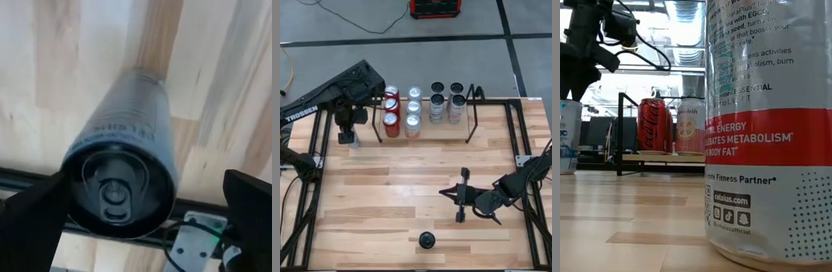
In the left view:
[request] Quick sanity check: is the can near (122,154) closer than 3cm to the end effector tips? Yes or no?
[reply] yes
